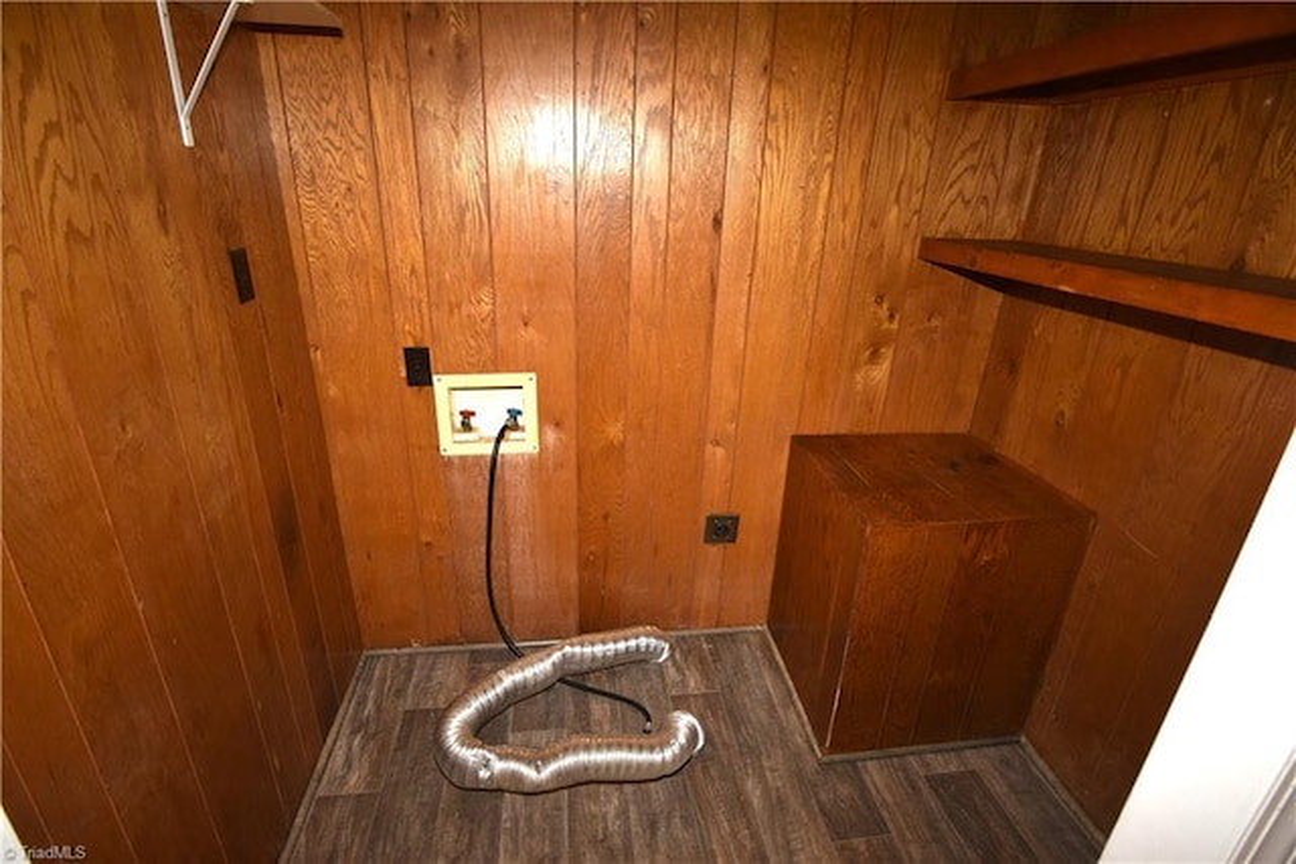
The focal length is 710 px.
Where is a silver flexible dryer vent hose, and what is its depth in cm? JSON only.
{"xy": [570, 749], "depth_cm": 160.9}
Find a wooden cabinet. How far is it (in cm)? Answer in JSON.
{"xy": [916, 585], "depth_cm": 155.6}
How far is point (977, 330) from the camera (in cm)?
185.4
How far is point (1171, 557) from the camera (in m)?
1.393
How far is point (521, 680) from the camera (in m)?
1.793
